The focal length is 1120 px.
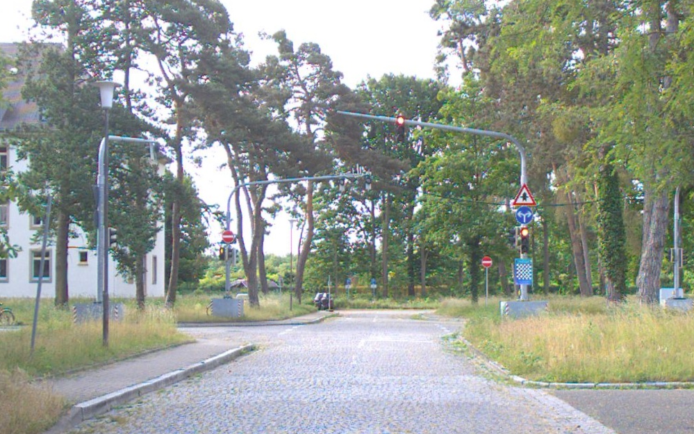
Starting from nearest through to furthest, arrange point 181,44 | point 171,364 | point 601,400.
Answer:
point 601,400, point 171,364, point 181,44

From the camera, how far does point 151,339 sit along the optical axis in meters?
28.4

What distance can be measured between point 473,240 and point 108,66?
2509 cm

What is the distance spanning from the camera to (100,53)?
177ft

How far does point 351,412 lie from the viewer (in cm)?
1379

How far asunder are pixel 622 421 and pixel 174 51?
53951 millimetres

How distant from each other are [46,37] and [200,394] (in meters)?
45.2

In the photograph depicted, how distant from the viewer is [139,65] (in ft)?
182

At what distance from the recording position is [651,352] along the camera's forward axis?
19627mm

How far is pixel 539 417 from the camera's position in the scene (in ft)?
45.4

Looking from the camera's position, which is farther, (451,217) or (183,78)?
(451,217)

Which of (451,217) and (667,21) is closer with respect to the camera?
(667,21)

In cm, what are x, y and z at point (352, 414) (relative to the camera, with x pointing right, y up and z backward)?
(7, -230, -1368)

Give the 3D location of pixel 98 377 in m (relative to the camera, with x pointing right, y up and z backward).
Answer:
(-4.18, -2.57, -19.01)

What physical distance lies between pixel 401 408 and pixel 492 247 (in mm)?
52959

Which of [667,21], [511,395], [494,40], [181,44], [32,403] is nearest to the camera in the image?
[494,40]

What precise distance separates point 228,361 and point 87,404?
11.7 metres

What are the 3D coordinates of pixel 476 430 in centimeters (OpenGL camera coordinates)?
(142, -223, -1213)

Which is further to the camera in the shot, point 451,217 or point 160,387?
point 451,217

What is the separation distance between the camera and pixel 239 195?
2468 inches

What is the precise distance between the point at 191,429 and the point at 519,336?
12.1 meters

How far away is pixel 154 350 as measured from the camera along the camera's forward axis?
25.9 metres

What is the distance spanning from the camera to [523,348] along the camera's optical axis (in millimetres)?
22074
